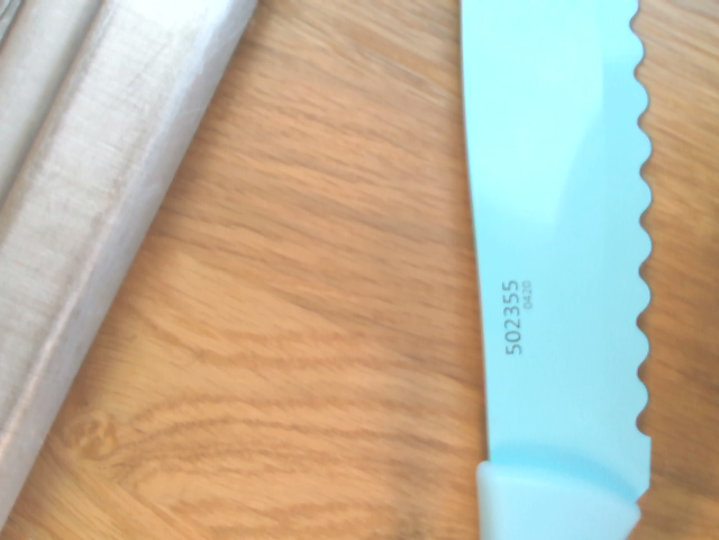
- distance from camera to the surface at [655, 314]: 14.1cm
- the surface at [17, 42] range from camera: 13.7cm
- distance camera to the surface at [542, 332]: 13.8cm
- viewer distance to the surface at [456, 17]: 14.2cm
